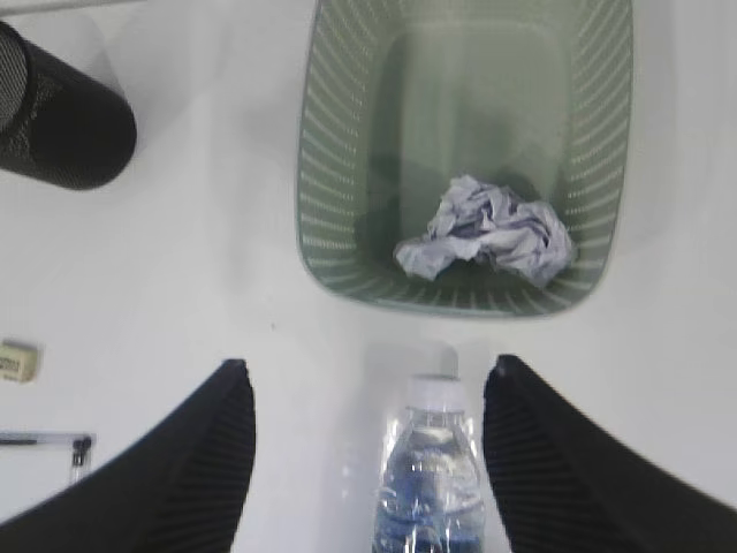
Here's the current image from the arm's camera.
The spot at pixel <586, 53> — depth (cm)? Around 32.4 cm
What's the camera depth reading for the basket wall at <461, 296> (cm)? Around 30.8 cm
In this picture, how far from the camera is the spot at pixel <380, 116> (cm)? Around 37.0 cm
From the viewpoint of this shot, is the spot at pixel <453, 456> under 59 cm away? Return a boolean. True
